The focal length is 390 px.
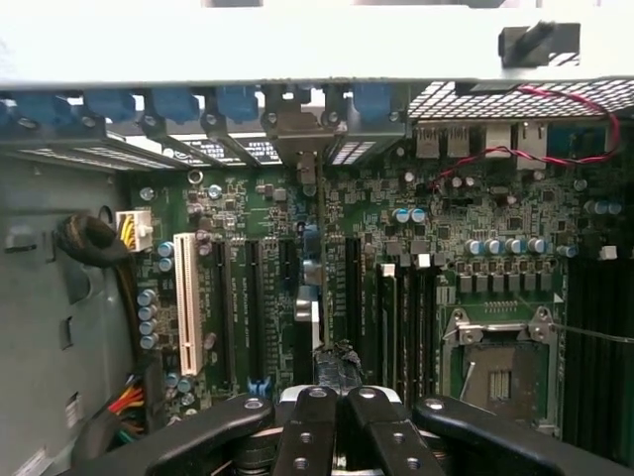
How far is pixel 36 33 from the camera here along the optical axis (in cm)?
8.8

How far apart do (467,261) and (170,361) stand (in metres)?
0.20

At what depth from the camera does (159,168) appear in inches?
8.73

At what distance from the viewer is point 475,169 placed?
240 mm

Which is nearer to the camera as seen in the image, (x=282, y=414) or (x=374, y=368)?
(x=282, y=414)

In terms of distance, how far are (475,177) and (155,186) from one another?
19.8 cm

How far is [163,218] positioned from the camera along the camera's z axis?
241 millimetres

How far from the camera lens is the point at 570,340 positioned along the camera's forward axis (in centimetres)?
25.3

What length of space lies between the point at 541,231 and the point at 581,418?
12.9cm

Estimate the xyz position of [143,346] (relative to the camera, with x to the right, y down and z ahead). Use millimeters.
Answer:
(-107, 64, 240)

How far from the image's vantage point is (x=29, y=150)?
0.471 ft

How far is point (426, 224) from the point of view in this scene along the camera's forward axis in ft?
0.80

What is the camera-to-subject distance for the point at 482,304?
0.820 ft

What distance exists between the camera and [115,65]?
89 mm

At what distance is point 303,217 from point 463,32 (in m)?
0.16

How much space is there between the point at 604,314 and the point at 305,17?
269mm

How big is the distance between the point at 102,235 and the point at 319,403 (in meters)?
0.15

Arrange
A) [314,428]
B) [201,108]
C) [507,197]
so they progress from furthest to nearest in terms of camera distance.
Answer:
1. [507,197]
2. [201,108]
3. [314,428]

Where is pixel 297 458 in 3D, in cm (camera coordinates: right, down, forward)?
(-0.4, 4.3, 7.7)

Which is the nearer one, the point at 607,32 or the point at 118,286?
the point at 607,32

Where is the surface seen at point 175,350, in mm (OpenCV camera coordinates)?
(-89, 69, 247)

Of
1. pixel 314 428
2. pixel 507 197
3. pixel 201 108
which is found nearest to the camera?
pixel 314 428
